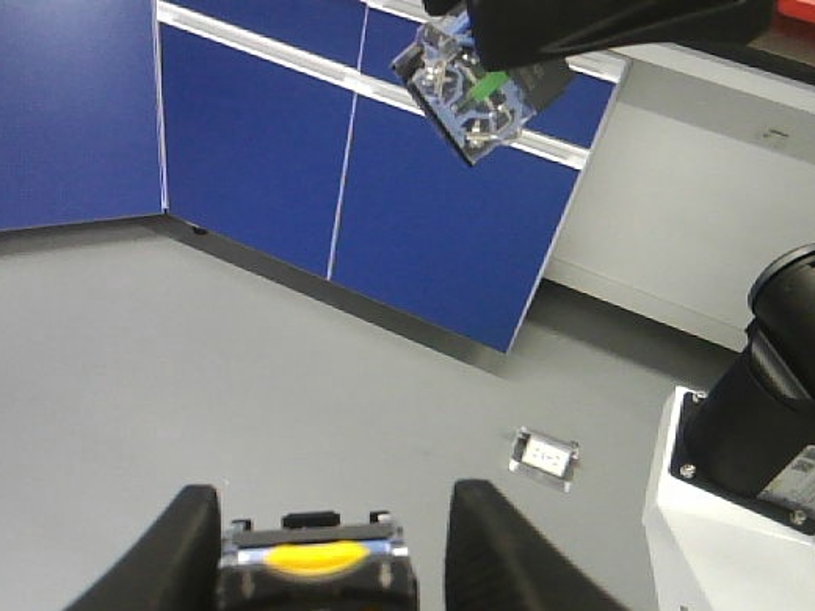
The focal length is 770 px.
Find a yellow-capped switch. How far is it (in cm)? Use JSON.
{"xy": [317, 560], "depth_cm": 11.0}
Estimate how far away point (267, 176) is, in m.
1.47
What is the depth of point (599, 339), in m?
1.68
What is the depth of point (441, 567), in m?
1.25
